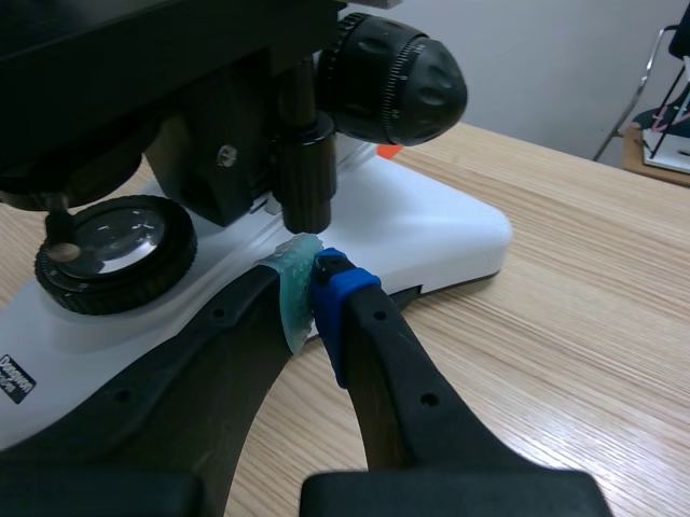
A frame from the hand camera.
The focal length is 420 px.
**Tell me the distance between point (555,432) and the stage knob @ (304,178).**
Approx. 17.2 centimetres

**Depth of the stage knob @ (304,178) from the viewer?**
Approx. 15.8 centimetres

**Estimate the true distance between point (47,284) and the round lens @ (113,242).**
Approx. 2.9 centimetres

